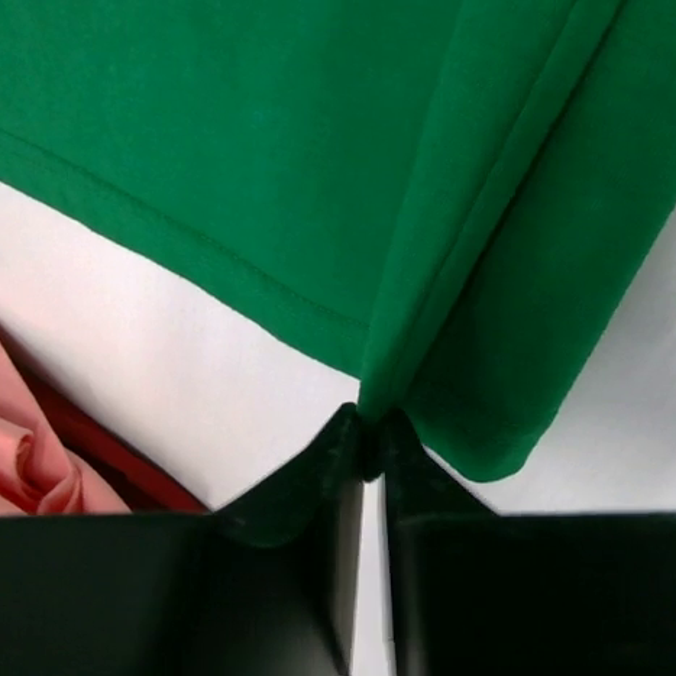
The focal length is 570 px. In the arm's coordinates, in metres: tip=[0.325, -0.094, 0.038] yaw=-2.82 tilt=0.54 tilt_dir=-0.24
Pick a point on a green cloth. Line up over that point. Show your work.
Green cloth: pixel (430, 186)
Going straight down, the gripper lands at: (413, 364)
Gap right in the image ~ 0.007 m
Gap up in the image ~ 0.057 m
Image right, in the arm's axes = (cos(yaw), sin(yaw)) = (cos(-2.82), sin(-2.82)) = (-0.949, -0.316)
Image up, in the arm's axes = (-sin(yaw), cos(yaw)) = (0.316, -0.949)
Move = gap right * image right + gap up * image up = 0.007 * (-0.949, -0.316) + 0.057 * (0.316, -0.949) = (0.011, -0.056) m
Goal = tip + move = (0.325, -0.094) + (0.011, -0.056) = (0.336, -0.150) m
Length of the move = sqrt(0.011**2 + (-0.056)**2) = 0.057 m
Lined up before the move (within 0.02 m)? 0.057 >= 0.02, so no
